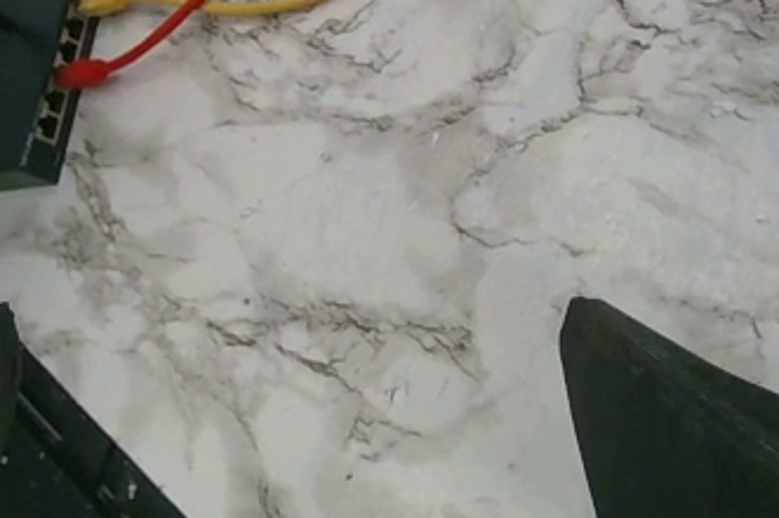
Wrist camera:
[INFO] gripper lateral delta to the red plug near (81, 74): left: 119 mm
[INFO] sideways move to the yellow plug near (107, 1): left: 108 mm
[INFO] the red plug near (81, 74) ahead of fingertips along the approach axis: 278 mm
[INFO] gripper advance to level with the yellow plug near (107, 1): 315 mm
